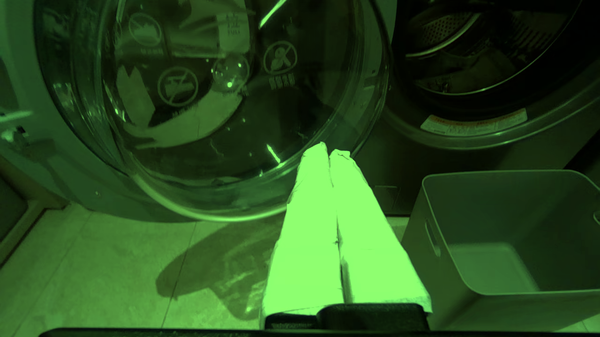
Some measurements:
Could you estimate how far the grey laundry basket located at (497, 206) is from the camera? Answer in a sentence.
It's roughly 75.9 centimeters from the lens.
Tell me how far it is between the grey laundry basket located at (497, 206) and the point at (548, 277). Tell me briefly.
Around 22.1 centimeters, point to point.
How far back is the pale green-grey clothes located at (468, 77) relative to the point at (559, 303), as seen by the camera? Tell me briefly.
Approximately 26.3 centimeters.
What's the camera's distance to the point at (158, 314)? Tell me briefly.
76.0 centimeters, roughly.
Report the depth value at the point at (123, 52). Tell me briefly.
About 33.2 centimeters.
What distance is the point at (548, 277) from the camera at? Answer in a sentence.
I'd estimate 76.2 centimeters.
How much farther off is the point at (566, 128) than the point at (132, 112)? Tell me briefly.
Just about 34.9 centimeters.
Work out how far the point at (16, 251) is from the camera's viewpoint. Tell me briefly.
89.4 centimeters or so.
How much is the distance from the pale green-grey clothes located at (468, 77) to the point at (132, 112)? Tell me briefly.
roughly 78.0 centimeters
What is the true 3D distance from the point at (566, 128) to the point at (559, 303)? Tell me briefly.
About 41.7 centimeters apart.
